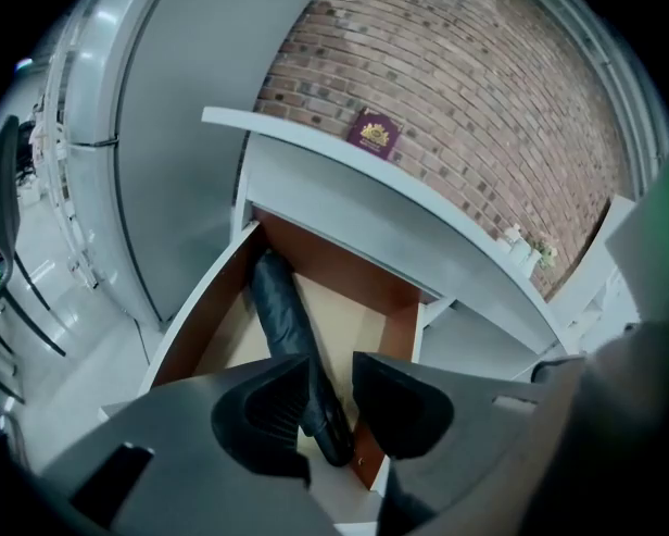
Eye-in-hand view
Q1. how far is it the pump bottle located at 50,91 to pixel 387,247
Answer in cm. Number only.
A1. not in frame

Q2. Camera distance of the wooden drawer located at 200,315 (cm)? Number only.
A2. 17.1

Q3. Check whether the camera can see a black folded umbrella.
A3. yep

